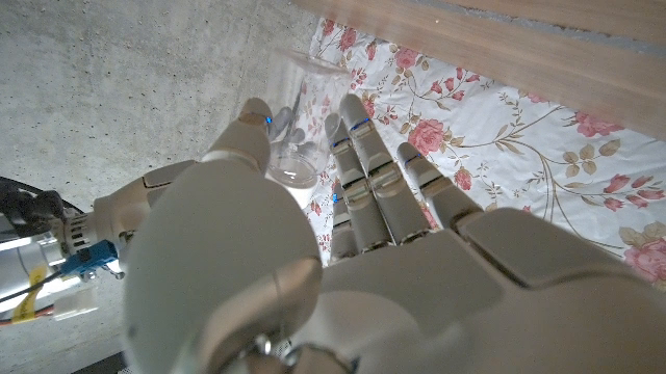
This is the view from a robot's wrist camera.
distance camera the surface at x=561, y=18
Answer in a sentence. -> The surface at x=561, y=18 sits 18.9cm from the camera.
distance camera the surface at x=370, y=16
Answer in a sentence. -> The surface at x=370, y=16 sits 44.9cm from the camera.
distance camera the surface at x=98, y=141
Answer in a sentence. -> The surface at x=98, y=141 sits 63.0cm from the camera.
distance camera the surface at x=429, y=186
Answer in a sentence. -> The surface at x=429, y=186 sits 11.3cm from the camera.
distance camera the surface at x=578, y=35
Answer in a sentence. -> The surface at x=578, y=35 sits 19.7cm from the camera.
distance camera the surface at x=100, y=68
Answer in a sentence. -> The surface at x=100, y=68 sits 55.8cm from the camera.
